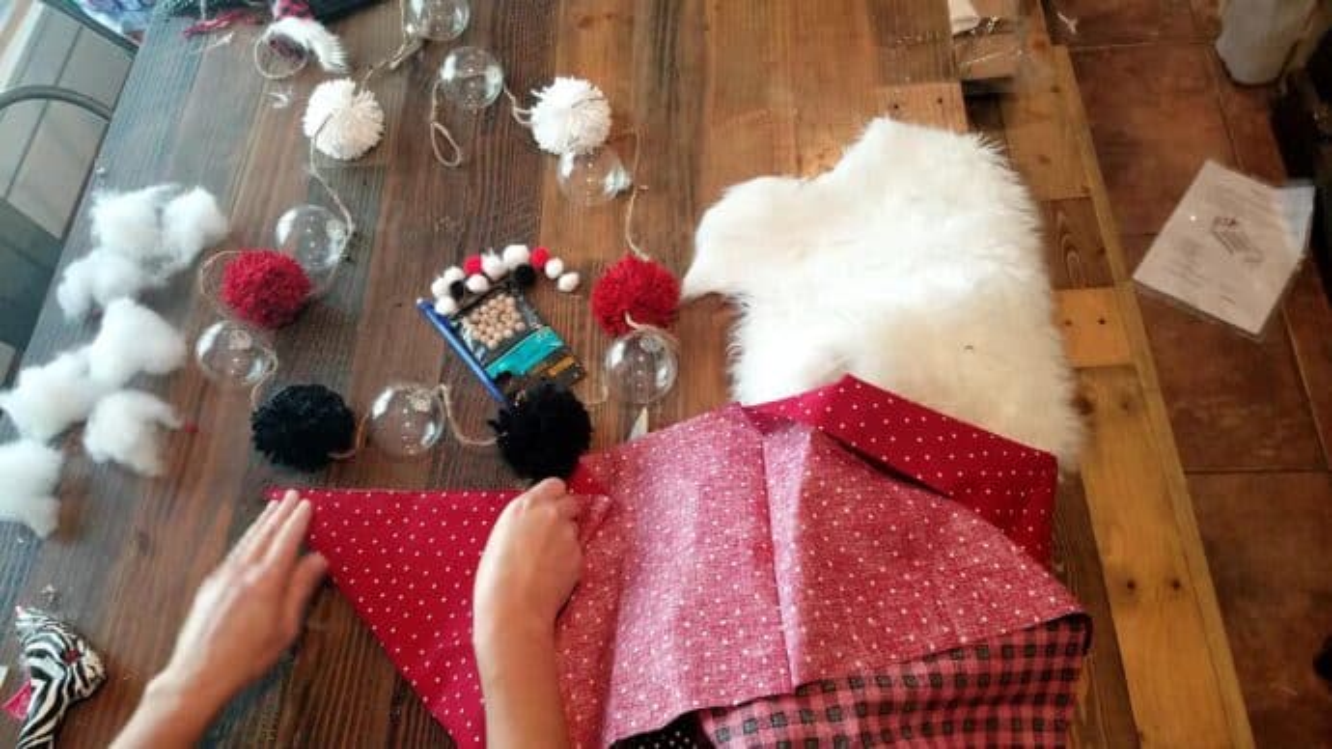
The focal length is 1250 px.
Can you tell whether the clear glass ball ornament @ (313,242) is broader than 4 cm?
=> yes
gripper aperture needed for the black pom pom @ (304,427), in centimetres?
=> Around 7.7 cm, I'd say.
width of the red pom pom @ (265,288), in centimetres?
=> Something like 7.0 cm.
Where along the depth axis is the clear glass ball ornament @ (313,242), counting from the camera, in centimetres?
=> I'd estimate 104.6 cm.
